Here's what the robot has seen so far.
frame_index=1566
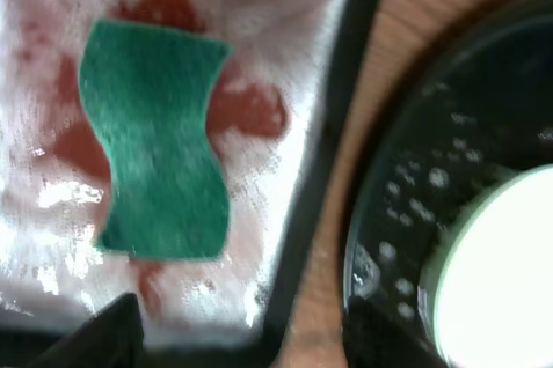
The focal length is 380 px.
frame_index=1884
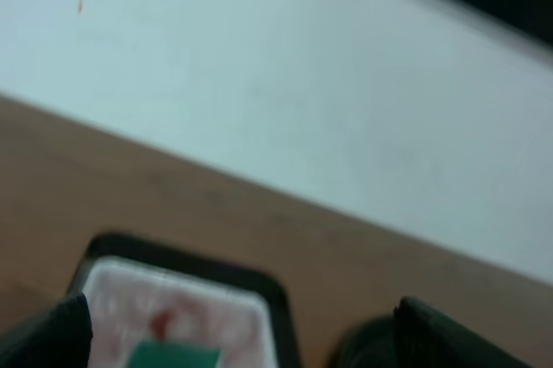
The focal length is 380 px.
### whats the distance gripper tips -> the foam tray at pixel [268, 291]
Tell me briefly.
About 10.9 in from the foam tray at pixel [268, 291].

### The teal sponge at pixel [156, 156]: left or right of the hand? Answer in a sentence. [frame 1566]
I'm going with left.

